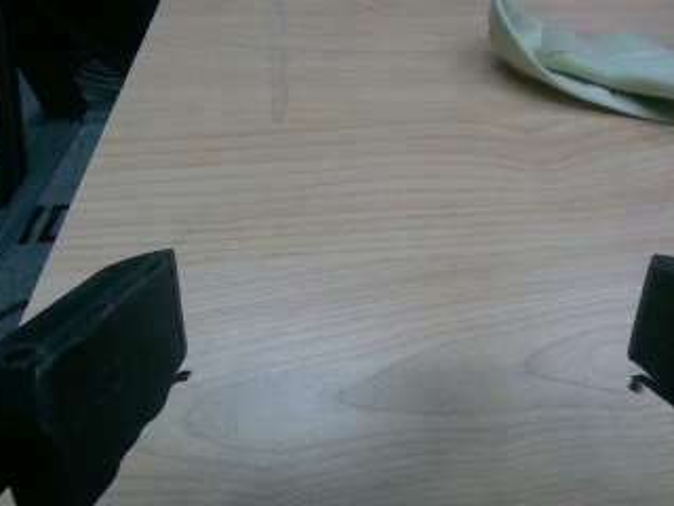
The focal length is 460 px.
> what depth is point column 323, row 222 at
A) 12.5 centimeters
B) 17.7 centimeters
B
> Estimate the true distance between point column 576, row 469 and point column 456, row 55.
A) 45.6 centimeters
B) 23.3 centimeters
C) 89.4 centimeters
B
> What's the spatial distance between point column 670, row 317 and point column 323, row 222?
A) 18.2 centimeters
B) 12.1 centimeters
B
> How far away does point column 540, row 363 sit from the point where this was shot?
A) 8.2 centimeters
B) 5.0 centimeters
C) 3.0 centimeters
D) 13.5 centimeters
D
